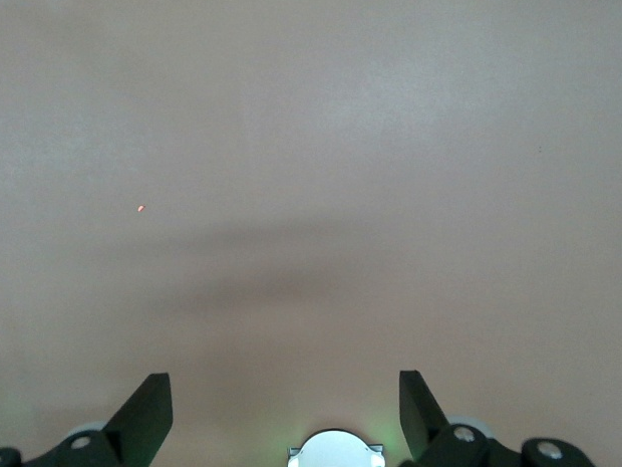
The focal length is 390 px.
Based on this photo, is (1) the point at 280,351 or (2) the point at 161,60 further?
(1) the point at 280,351

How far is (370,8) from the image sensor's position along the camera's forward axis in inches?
23.09

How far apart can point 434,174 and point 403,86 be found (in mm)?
147

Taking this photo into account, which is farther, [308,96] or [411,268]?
[411,268]

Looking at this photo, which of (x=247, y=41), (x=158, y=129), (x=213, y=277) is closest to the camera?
(x=247, y=41)

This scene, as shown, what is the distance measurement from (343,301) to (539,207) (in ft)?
1.19

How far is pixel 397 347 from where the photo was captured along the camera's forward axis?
707mm

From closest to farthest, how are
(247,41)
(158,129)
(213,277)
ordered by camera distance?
(247,41), (158,129), (213,277)

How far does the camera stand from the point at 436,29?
0.59 m

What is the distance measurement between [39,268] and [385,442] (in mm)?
744

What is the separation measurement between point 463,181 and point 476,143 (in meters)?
0.06

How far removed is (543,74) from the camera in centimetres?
58.8

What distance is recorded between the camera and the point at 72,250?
28.07 inches

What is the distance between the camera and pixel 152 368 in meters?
0.76

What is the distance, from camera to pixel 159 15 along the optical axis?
612mm

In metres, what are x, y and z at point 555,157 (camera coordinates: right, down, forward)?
(0.389, -0.121, 0.613)

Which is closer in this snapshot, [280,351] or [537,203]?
[537,203]

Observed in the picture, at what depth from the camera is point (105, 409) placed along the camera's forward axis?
2.580 ft

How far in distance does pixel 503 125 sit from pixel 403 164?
164 millimetres

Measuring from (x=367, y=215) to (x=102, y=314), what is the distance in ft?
1.75

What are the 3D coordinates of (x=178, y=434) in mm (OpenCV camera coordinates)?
(-272, 410, 785)

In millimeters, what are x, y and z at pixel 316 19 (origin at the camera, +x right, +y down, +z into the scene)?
(9, -329, 596)

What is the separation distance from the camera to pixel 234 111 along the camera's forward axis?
63.6 cm
